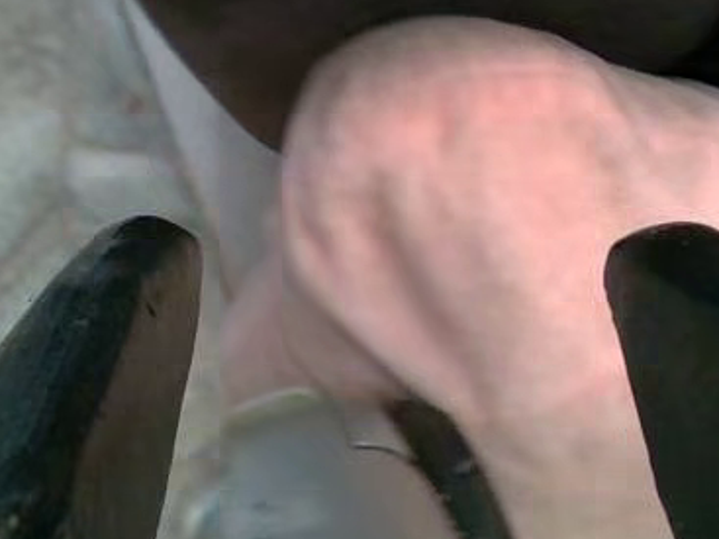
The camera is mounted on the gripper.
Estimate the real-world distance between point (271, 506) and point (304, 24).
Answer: roughly 136 millimetres
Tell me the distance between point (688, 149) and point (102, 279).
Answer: roughly 189 millimetres
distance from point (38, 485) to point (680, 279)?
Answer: roughly 64 millimetres
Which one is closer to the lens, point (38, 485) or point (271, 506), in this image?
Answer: point (38, 485)
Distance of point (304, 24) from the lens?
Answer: roughly 233 millimetres
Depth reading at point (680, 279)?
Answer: roughly 84 millimetres
